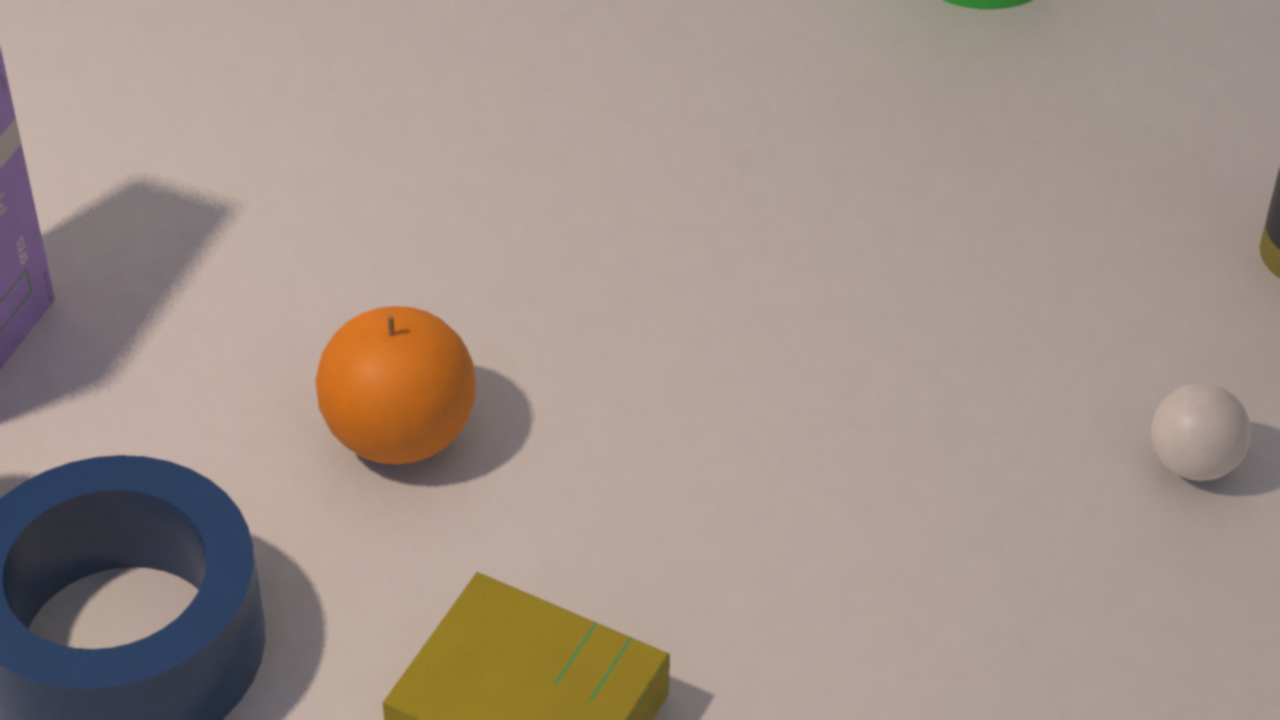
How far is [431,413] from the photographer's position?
1065 millimetres

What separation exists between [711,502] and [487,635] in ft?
0.42

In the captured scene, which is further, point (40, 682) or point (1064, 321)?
point (1064, 321)

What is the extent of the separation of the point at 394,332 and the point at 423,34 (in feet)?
0.87

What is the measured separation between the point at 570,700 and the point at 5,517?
0.749 ft

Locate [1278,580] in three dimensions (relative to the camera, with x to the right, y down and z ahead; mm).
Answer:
(255, 88, 1064)

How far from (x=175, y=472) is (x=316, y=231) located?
0.19 meters

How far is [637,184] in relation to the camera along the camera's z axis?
1217 mm

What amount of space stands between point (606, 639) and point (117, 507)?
198mm

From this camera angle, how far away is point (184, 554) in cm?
104.5

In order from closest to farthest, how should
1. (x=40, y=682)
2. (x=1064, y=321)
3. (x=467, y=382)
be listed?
(x=40, y=682), (x=467, y=382), (x=1064, y=321)

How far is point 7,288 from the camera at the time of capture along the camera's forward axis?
111.9 centimetres

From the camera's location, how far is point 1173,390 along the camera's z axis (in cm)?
113.4

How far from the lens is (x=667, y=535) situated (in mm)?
1077

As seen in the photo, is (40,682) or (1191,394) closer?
(40,682)

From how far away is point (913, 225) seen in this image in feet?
3.94

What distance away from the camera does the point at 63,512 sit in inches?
40.46

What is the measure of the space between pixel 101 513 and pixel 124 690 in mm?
94

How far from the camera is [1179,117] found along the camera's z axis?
1252mm

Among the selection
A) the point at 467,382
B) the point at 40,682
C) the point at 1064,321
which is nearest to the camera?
the point at 40,682

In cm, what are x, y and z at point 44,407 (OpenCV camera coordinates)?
(-25.0, 2.0, 112.1)

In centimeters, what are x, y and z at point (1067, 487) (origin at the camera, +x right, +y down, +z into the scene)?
(17.6, 5.2, 109.6)
